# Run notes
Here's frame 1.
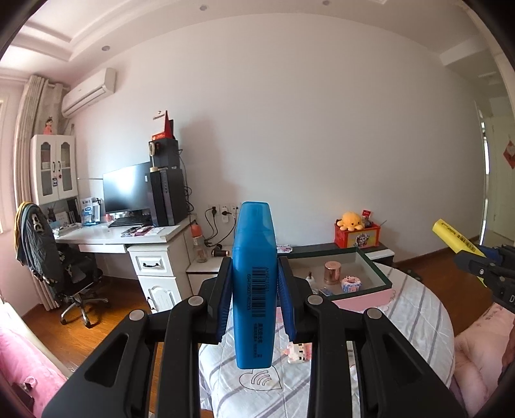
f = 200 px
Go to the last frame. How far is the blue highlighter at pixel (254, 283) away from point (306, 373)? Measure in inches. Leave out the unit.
11.0
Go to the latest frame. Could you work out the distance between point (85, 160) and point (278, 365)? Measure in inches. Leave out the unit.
93.4
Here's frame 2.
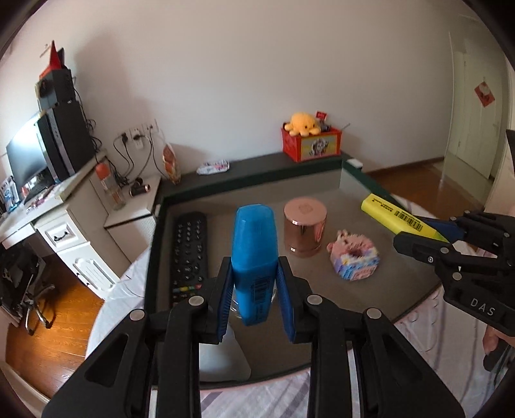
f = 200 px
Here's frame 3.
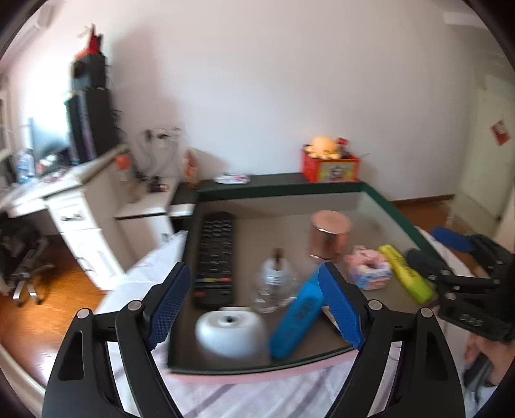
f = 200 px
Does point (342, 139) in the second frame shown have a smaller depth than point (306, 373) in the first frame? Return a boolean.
False
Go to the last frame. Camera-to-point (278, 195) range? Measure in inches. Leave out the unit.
11.6
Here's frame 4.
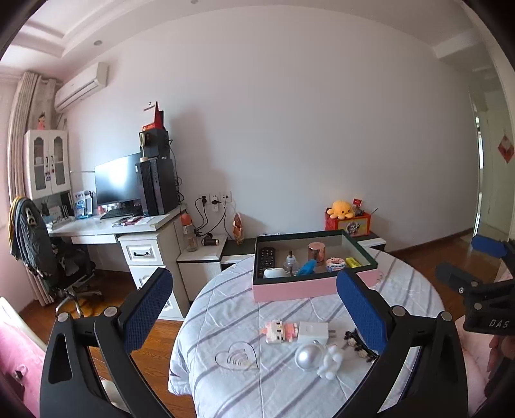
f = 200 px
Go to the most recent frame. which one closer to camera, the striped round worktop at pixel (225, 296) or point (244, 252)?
striped round worktop at pixel (225, 296)
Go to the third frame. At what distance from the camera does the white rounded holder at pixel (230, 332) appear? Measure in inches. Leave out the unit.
4.4
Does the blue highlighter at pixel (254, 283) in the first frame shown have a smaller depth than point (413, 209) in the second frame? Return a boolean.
True
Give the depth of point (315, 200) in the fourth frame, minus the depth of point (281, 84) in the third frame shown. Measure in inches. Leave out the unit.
21.1
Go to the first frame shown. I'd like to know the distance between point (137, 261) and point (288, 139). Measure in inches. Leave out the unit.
52.7
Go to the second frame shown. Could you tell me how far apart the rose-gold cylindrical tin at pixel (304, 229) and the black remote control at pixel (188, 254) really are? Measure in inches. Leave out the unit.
5.3
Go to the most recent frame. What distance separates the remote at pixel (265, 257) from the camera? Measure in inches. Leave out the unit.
21.6
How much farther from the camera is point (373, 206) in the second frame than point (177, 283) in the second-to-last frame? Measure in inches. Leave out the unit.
2.3
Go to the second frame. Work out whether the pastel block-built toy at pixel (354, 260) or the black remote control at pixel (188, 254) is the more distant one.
black remote control
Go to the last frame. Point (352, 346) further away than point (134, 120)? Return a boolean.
False
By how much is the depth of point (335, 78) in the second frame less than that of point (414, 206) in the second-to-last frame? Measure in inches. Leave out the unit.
23.8
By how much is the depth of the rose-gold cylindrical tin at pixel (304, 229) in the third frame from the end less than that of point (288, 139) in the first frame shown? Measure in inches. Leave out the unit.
47.9
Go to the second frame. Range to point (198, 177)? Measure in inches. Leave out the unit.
43.0
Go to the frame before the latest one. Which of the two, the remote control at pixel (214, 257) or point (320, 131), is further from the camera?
point (320, 131)
